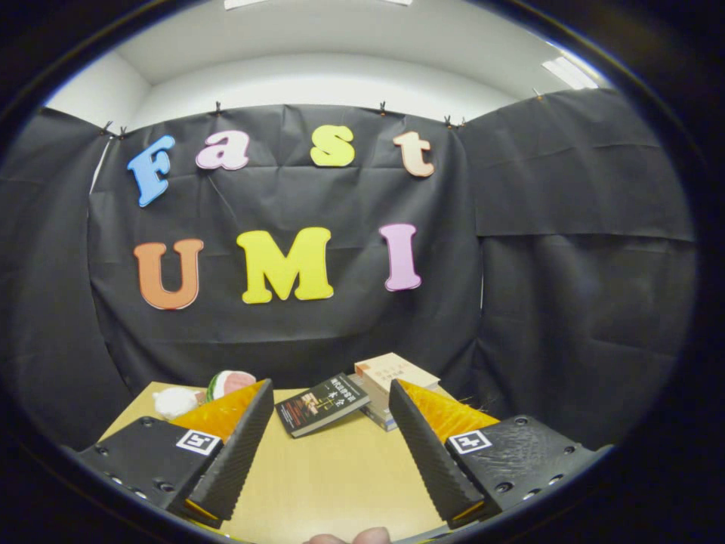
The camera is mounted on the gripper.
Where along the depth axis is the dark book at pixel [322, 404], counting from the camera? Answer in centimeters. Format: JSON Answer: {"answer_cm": 59.3}
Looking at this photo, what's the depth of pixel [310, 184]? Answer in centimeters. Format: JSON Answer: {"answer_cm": 92.1}
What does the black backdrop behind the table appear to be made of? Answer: Fabric or cloth.
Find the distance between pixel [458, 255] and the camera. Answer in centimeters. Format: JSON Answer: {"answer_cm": 109.0}
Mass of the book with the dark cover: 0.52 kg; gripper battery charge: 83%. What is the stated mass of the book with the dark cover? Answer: 0.52 kg
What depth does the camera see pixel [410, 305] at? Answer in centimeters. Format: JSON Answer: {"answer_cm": 103.4}
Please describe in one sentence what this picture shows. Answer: A fisheye view shows two gripper jaws over a light-coloured table holding books and a few soft-looking objects, with colourful letters spelling "Fast UMI" on a black curtain behind it.
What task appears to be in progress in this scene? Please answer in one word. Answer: Grasping.
